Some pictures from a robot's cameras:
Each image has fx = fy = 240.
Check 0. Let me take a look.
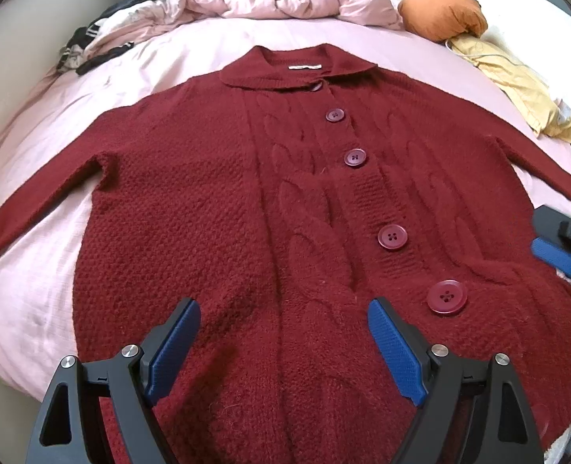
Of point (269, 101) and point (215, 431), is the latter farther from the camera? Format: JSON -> {"value": false}
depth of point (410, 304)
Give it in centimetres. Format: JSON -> {"value_cm": 13.1}
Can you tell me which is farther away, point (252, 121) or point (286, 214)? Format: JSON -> {"value": "point (252, 121)"}
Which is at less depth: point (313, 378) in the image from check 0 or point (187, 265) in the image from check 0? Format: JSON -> {"value": "point (313, 378) in the image from check 0"}
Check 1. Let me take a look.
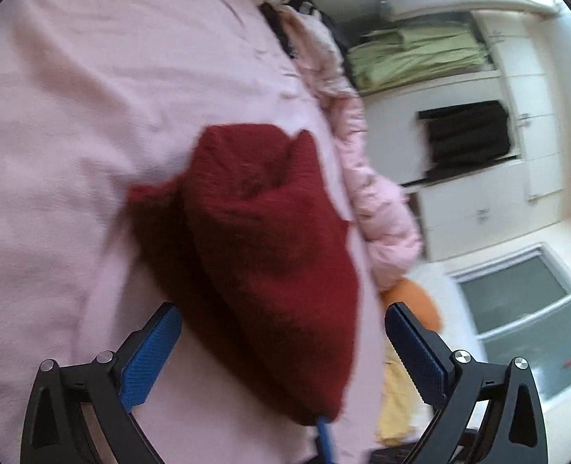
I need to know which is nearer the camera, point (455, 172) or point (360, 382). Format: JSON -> {"value": "point (360, 382)"}
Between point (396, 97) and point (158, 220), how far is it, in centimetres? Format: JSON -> {"value_cm": 168.9}
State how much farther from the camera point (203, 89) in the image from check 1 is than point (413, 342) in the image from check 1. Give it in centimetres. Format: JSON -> {"value_cm": 11.6}
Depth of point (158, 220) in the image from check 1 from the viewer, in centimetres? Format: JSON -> {"value_cm": 11.3}
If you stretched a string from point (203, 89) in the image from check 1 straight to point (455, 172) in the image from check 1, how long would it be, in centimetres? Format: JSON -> {"value_cm": 174.2}
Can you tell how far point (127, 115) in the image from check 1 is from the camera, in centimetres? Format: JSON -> {"value_cm": 10.9}
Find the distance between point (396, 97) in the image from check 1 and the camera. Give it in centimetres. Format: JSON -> {"value_cm": 130.7}
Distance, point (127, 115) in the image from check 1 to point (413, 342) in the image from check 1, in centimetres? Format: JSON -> {"value_cm": 18.2}
